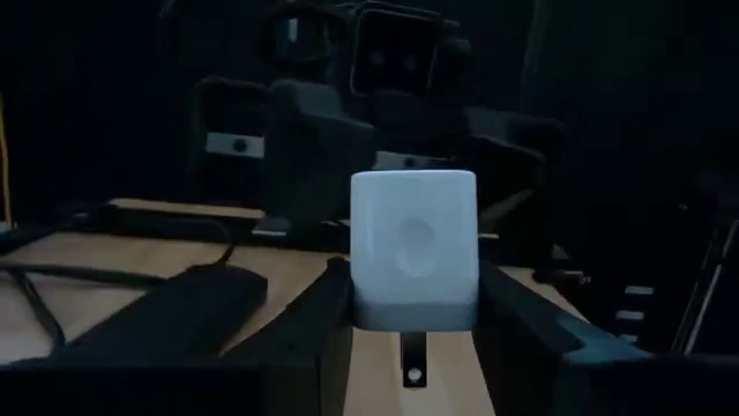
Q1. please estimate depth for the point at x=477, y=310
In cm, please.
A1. 8.9 cm

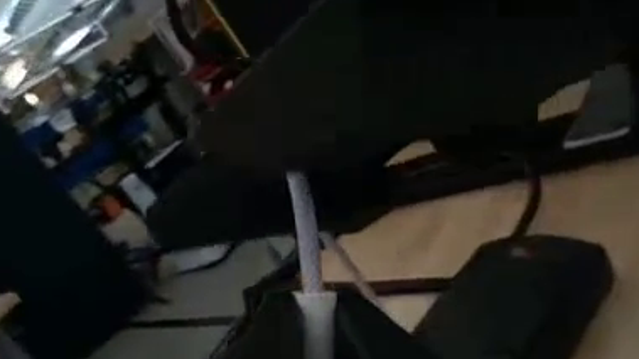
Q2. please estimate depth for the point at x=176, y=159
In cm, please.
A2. 312.7 cm

